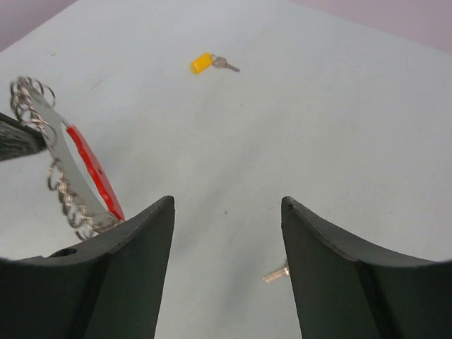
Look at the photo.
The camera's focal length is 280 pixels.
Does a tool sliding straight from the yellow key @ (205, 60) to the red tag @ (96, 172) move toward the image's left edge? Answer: yes
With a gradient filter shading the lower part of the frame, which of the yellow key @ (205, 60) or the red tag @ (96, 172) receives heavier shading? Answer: the red tag
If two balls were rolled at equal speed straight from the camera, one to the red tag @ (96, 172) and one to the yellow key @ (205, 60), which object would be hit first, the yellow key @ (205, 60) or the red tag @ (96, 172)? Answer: the red tag
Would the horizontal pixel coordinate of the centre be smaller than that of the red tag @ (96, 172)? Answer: no
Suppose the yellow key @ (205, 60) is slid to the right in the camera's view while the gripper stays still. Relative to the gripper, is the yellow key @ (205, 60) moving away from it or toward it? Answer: toward it
